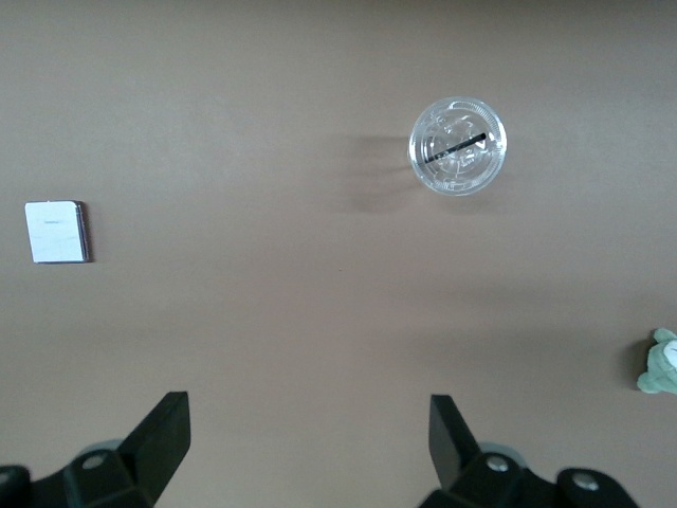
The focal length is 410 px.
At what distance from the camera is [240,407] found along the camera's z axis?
61.4 cm

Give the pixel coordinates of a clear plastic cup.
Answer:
[457,144]

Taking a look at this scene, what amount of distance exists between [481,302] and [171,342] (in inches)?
17.87

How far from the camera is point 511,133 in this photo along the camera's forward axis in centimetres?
54.5

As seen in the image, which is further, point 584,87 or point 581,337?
point 581,337

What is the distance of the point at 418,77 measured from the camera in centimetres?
53.7

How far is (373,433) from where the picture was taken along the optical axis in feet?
2.021

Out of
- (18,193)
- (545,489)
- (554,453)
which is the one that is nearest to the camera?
(545,489)

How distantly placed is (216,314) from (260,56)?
0.361 metres

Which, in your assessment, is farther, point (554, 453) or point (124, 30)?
point (554, 453)

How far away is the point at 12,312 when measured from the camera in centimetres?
59.9

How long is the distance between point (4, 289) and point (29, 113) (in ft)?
0.837

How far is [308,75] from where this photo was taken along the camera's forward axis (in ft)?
1.770

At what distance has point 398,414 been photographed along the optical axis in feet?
2.001

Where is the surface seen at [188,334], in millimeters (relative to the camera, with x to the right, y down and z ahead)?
(-223, 116, 598)

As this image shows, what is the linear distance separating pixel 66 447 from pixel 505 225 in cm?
74.0

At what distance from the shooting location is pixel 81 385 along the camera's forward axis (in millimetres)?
614

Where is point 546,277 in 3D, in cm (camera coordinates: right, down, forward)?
(28.9, 3.1, 57.4)

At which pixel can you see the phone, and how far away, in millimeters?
[56, 232], 561 millimeters

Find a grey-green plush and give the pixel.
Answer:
[661,363]
